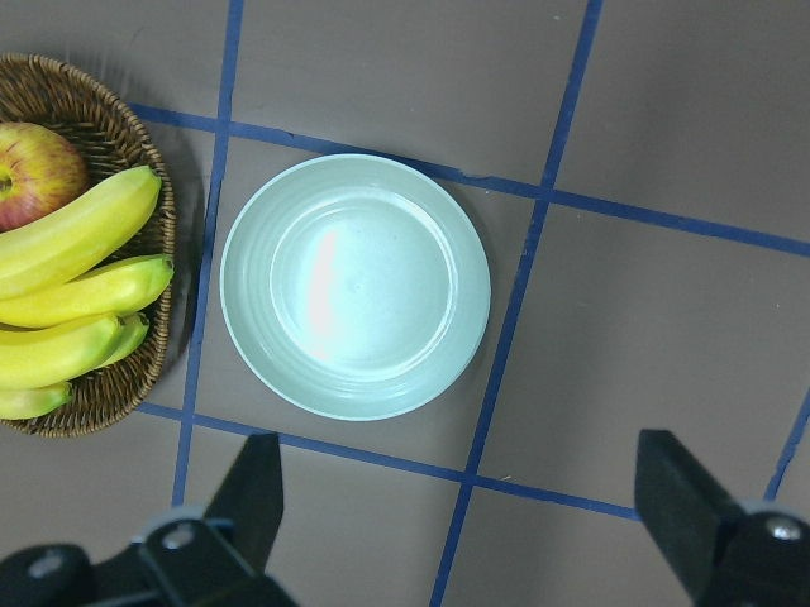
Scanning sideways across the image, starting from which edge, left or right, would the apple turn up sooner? Left
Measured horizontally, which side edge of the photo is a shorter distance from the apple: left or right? Left
